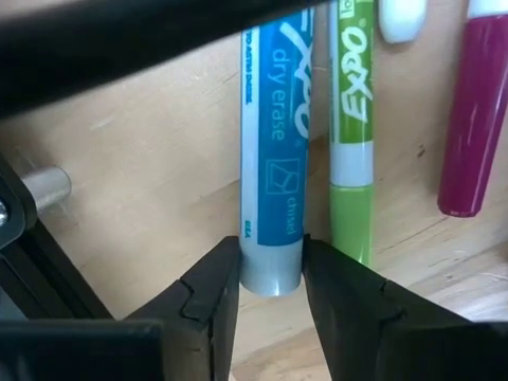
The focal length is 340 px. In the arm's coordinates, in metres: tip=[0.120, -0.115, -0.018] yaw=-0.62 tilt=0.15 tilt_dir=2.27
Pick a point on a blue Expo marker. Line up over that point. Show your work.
Blue Expo marker: pixel (272, 126)
Where the gripper would land: (275, 253)
Offset right in the image: about -0.001 m
Offset up in the image: about 0.041 m
Image right, in the arm's axes = (cos(yaw), sin(yaw)) = (cos(-0.62), sin(-0.62)) = (0.814, -0.581)
Image up, in the arm's axes = (-sin(yaw), cos(yaw)) = (0.581, 0.814)
Move = offset right * image right + offset up * image up = -0.001 * (0.814, -0.581) + 0.041 * (0.581, 0.814) = (0.023, 0.034) m
New position = tip + move = (0.120, -0.115) + (0.023, 0.034) = (0.143, -0.081) m
Length of the move = sqrt(0.023^2 + 0.034^2) = 0.041 m
Lined up to begin with (within 0.02 m)? 0.041 >= 0.02, so no
